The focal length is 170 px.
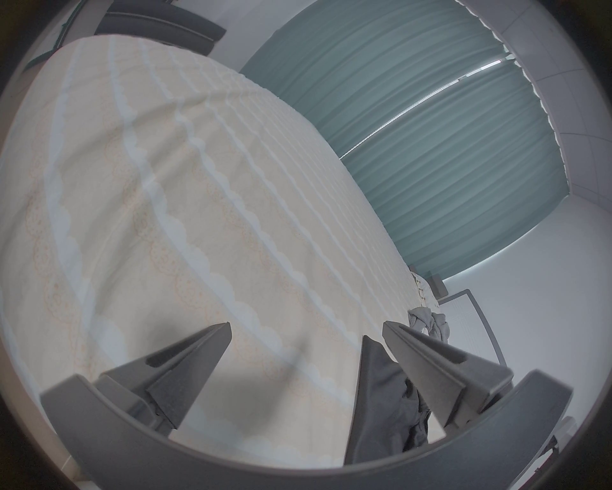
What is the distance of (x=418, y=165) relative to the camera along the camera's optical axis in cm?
119.7

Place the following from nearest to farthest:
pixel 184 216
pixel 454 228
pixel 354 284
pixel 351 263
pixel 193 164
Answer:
pixel 184 216
pixel 193 164
pixel 354 284
pixel 351 263
pixel 454 228

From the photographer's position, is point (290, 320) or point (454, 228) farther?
point (454, 228)

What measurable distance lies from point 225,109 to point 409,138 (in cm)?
154.3

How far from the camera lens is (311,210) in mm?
299

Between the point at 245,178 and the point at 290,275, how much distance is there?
0.135 metres

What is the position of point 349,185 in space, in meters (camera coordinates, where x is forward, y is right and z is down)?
(0.820, 0.233, -0.310)

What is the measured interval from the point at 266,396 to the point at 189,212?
0.157 m

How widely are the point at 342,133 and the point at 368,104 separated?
1.189 feet

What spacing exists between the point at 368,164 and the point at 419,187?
51.3cm

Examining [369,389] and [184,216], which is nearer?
[184,216]

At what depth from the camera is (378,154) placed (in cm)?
129.6

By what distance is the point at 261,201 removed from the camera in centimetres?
20.2

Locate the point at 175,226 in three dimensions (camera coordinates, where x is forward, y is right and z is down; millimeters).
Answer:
(106, -99, -15)

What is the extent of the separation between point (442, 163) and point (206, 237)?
1.768 m

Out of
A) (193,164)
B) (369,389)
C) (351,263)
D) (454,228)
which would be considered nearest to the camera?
(193,164)

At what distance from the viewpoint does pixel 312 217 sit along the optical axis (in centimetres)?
29.1

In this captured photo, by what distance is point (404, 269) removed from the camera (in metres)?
1.057

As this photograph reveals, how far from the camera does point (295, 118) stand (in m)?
0.697

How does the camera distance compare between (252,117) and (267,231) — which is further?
(252,117)

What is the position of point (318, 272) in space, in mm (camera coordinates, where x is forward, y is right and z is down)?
(224, 18, 37)

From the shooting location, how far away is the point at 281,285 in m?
0.163

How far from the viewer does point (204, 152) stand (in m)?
0.157
